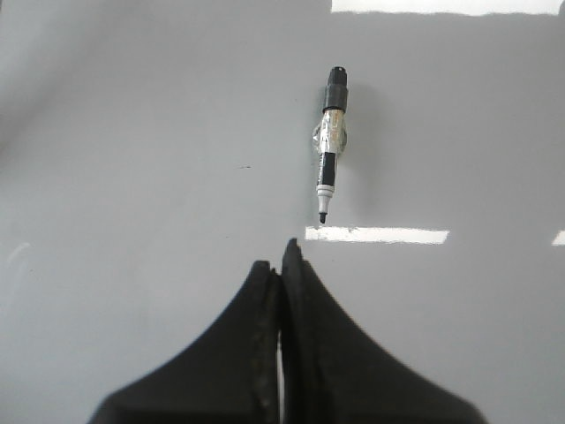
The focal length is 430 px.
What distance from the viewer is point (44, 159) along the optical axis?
1.247ft

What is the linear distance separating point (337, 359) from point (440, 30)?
1.321ft

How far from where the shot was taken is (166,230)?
36.8 centimetres

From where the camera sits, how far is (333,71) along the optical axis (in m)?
0.383

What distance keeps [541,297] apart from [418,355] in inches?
4.51

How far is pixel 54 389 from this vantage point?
13.52 inches

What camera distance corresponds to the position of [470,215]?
373mm

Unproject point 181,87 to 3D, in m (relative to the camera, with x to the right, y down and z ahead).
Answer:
(-0.092, -0.095, 0.393)

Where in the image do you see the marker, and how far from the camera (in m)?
(328, 142), 0.357 m

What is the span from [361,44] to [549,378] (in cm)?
32.4

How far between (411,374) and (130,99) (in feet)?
1.233

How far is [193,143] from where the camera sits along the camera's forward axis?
0.383m

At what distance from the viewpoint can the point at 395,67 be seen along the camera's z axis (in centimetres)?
39.8

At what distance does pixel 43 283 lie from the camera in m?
0.359

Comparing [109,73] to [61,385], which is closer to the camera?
[61,385]

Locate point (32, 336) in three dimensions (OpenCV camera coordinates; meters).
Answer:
(-0.202, 0.116, 0.351)

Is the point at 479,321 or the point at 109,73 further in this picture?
the point at 109,73
